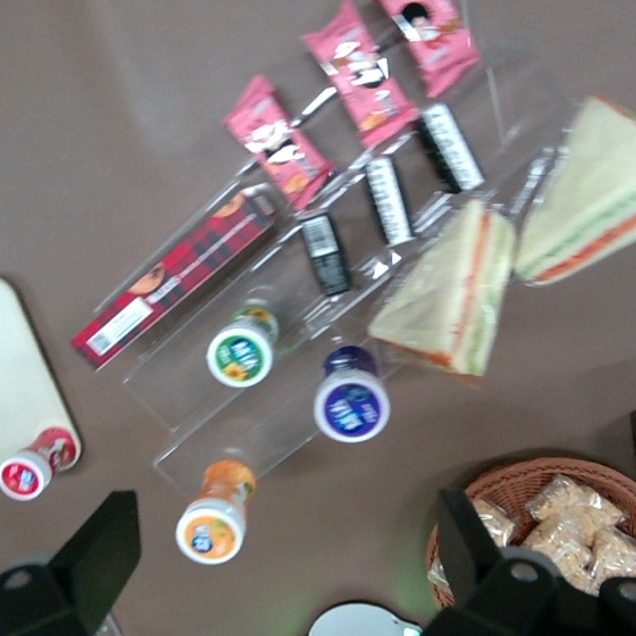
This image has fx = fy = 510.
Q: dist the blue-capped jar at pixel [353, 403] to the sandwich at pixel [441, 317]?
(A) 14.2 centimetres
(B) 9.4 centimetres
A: B
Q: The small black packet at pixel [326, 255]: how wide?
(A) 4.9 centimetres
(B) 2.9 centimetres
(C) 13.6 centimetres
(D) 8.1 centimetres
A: B
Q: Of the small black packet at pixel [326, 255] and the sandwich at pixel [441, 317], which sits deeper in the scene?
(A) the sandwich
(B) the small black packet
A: B
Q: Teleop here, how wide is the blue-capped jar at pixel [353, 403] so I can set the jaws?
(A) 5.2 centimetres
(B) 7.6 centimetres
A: A
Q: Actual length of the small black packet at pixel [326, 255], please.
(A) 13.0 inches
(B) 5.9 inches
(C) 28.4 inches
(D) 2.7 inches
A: D
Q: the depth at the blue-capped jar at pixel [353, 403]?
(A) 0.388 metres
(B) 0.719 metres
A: A
